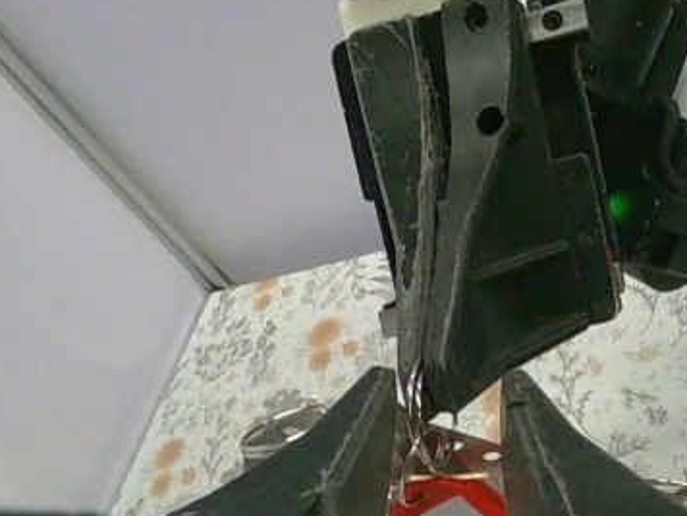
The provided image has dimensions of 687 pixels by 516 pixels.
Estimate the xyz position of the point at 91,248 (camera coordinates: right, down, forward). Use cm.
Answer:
(-30.1, -1.0, 96.3)

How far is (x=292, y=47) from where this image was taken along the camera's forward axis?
2.722 ft

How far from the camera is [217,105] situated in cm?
90.7

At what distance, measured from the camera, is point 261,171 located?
3.158 feet

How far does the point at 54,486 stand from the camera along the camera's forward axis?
84.8 centimetres

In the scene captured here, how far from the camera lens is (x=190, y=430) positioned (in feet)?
2.921

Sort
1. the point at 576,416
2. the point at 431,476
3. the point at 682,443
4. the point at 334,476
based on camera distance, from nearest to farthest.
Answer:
the point at 334,476, the point at 431,476, the point at 682,443, the point at 576,416

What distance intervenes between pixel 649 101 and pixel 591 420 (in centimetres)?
37.8

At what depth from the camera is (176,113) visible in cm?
93.1

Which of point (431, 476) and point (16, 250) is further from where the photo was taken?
point (16, 250)

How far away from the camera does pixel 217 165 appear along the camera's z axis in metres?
0.973

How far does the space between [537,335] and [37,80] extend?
2.826 ft

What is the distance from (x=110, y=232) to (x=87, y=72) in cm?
19.6

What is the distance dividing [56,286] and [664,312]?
66.7cm

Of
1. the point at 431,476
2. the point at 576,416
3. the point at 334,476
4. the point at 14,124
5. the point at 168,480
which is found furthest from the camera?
the point at 14,124

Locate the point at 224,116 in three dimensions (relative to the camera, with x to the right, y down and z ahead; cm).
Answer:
(-13.6, -16.4, 91.8)

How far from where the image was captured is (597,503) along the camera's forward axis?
78 mm

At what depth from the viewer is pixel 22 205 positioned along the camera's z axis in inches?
35.37

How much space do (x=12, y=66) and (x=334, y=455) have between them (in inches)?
36.39

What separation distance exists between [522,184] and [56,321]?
0.788 metres

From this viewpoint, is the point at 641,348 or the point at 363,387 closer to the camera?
the point at 363,387

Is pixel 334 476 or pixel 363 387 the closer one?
pixel 334 476

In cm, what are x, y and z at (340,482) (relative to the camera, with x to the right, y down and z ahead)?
(0.0, 2.7, 8.9)
